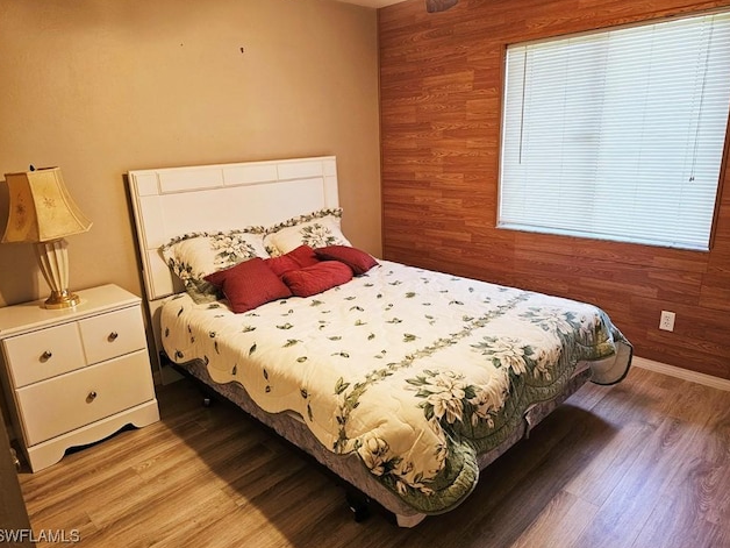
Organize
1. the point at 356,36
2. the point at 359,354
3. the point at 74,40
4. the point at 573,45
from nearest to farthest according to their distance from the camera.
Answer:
the point at 359,354, the point at 74,40, the point at 573,45, the point at 356,36

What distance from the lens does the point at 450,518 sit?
76.3 inches

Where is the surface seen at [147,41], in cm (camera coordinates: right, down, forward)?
(-125, -134, 274)

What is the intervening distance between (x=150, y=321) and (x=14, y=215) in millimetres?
994

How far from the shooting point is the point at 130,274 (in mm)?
2893

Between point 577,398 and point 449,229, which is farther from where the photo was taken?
point 449,229

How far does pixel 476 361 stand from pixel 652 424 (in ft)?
4.09

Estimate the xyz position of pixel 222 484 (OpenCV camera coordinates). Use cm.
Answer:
(-65, 96, 218)

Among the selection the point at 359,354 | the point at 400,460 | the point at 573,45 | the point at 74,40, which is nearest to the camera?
the point at 400,460

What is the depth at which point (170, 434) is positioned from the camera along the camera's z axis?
8.45ft

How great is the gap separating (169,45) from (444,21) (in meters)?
1.97

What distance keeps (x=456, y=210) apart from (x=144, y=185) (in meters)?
2.26

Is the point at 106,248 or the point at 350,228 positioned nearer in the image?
the point at 106,248

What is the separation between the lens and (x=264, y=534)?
1.90 meters

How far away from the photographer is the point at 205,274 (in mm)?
2831

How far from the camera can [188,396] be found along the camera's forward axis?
296 centimetres

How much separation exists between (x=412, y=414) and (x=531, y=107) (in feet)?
8.31

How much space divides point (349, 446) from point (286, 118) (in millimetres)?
2574

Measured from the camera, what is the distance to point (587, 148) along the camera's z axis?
3.11 meters

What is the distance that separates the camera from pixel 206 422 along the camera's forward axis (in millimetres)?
2669

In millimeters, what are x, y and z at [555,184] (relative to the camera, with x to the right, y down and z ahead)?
(1319, -621, 3323)

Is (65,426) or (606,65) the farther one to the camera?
(606,65)

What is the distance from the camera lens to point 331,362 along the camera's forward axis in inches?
78.0
